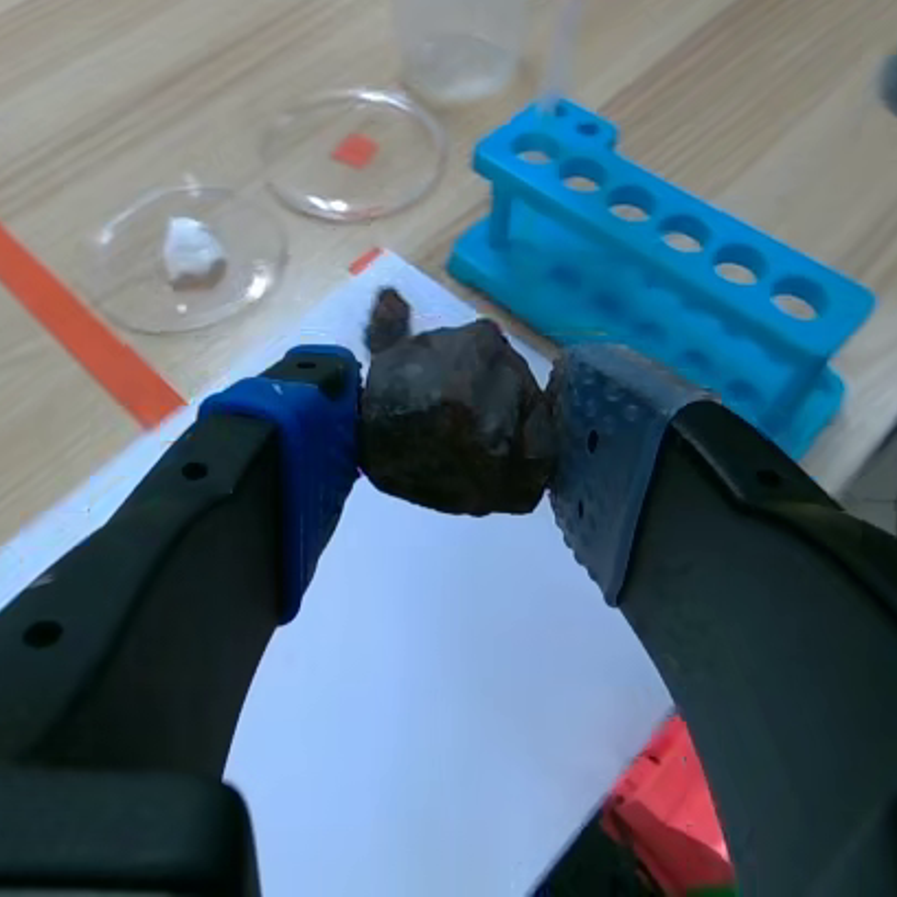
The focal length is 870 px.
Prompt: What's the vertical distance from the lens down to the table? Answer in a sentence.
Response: It's 29.2 centimeters up.

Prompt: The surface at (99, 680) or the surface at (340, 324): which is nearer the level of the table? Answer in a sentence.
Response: The surface at (340, 324) is lower.

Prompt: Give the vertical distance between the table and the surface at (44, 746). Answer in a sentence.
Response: It's 22.3 centimeters up.

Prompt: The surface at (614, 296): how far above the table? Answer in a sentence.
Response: It's 1.6 centimeters up.

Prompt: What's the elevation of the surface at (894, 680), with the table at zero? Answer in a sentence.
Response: Its height is 21.3 centimeters.

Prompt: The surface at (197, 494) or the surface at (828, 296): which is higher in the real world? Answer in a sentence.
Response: It's the surface at (197, 494).

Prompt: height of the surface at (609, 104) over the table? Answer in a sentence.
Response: Its height is 0.0 centimeters.

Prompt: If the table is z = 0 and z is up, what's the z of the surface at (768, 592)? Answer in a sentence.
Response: It's 20.2 centimeters up.

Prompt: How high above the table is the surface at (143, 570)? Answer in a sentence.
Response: It's 21.4 centimeters up.

